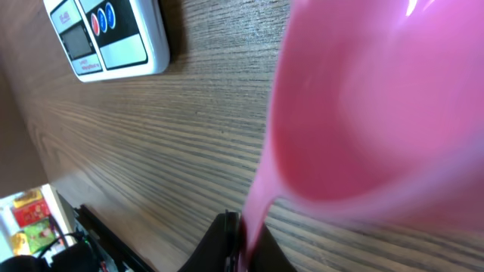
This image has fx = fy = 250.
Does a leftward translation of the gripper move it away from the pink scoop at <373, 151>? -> Yes.
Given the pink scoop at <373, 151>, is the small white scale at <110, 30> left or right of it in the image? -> Left.
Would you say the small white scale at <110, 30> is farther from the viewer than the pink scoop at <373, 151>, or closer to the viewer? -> Farther.
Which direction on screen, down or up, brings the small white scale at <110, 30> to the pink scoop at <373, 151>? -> Down.
